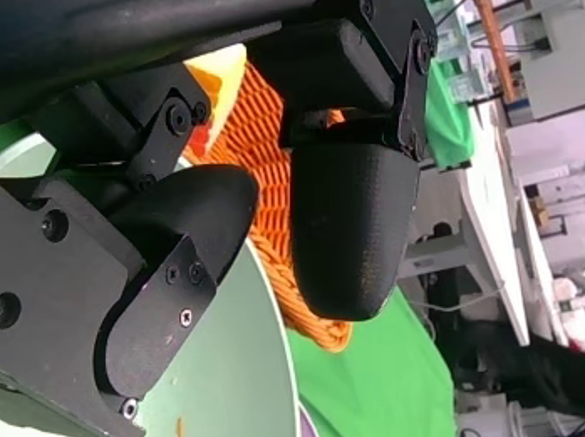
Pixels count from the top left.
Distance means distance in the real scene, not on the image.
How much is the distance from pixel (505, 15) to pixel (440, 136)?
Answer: 0.643 m
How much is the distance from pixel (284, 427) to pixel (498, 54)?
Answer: 1.022 m
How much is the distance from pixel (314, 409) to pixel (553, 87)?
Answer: 1.130 m
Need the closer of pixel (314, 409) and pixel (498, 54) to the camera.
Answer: pixel (314, 409)
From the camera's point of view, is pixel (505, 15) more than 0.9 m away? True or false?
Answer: true
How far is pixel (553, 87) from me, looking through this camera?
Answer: 1.408 m
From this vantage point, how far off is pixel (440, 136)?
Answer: 1.122 m
